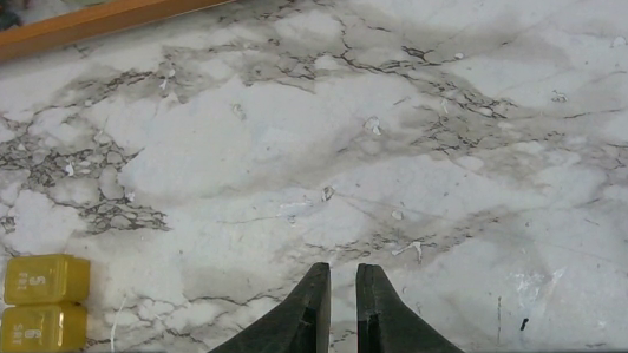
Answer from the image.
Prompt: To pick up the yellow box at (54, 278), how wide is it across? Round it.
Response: 3 cm

